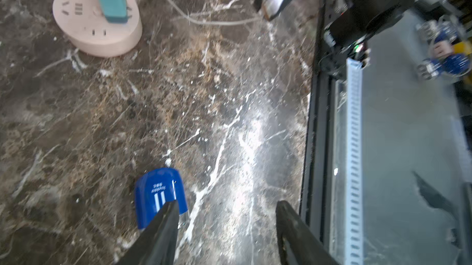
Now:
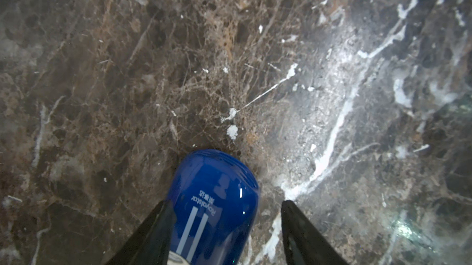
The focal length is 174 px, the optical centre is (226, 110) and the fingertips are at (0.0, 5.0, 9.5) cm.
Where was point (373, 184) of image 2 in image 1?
[237, 185]
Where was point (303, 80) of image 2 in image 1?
[202, 136]
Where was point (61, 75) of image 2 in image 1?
[62, 132]
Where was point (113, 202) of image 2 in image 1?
[79, 218]
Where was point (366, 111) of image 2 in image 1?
[230, 149]
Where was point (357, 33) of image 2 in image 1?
[223, 117]
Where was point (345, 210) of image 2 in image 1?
[227, 200]
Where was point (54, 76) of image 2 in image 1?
[56, 132]
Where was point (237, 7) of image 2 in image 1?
[172, 104]
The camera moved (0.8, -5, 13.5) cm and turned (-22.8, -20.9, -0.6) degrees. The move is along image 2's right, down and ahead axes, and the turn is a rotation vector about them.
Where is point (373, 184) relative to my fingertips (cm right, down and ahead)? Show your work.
Same point in image 1: (237, 185)
Lens distortion: small
Without the rotation = (237, 185) rotated by (22.8, 20.9, 0.6) degrees = (302, 114)
Shift in x = 302 - 373 = -71 px
Pixels from centre = 302 - 226 = 76 px
Depth = (focal length · move right - pixels from centre · move ahead) / shift = (174 · 0.8 - 76 · 13.5) / (-71) = (139.2 - 1026) / (-71) = -886.8 / (-71) = 12.5 cm
Right of the camera ≈ 10.6 cm
Down from the camera ≈ 5.0 cm
From the fingertips = (right, down, depth) - fingertips = (10.6, 5.0, 12.5) - (0.0, 5.0, 9.5) = (10.6, 0.0, 3.0) cm
Between the fingers? no
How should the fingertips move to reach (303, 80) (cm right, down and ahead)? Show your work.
Same point in image 1: (202, 136)
Lens distortion: small
Without the rotation = (202, 136) rotated by (22.8, 20.9, 0.6) degrees = (267, 65)
Shift in x = 267 - 303 = -36 px
Pixels from centre = 267 - 226 = 41 px
Depth = (focal length · move right - pixels from centre · move ahead) / shift = (174 · 0.8 - 41 · 13.5) / (-36) = (139.2 - 553.5) / (-36) = -414.3 / (-36) = 11.5 cm
Right of the camera = (x - centre x) · depth / focal length = (303 - 226) · 11.5 / 174 = 5.1 cm
Down from the camera = (y - centre y) · depth / focal length = (80 - 110) · 11.5 / 174 = -2.0 cm
From the fingertips = (right, down, depth) - fingertips = (5.1, -2.0, 11.5) - (0.0, 5.0, 9.5) = (5.1, -7.0, 2.0) cm
Between the fingers? no
